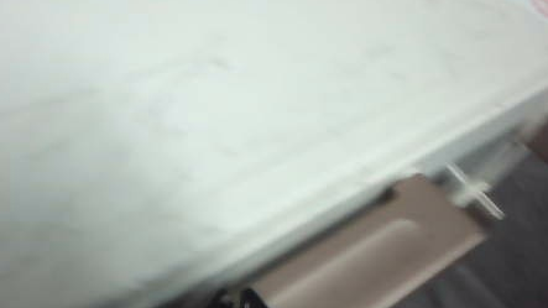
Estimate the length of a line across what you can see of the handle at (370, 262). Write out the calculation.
True size ≈ 2.3 cm
Edge pixels: (344, 227), (398, 301)
Apparent size = √((398 − 344)² + (301 − 227)²) = 92 px
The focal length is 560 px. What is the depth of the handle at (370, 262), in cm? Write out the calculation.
Distance from the camera = focal length × true size / apparent size = 560 × 2.3 / 92 = 14.0 cm
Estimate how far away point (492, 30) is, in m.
0.192
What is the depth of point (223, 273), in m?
0.129
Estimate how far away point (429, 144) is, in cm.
16.4
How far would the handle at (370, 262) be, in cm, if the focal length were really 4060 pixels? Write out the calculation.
Distance from the camera = focal length × true size / apparent size = 4060 × 2.3 / 92 = 101.5 cm
